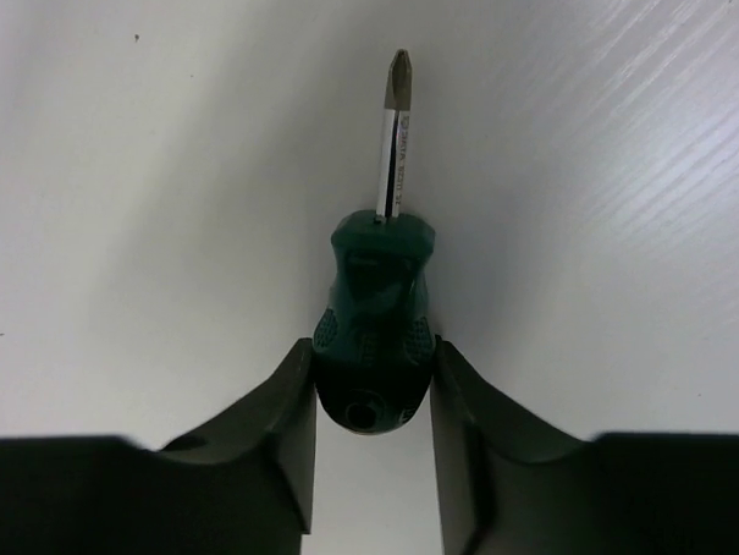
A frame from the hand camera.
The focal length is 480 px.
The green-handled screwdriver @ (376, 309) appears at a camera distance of 12.0cm.
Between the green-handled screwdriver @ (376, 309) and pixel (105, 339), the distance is 11.6cm.
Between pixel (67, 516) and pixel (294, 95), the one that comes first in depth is pixel (67, 516).
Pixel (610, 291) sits 13.0cm from the camera.
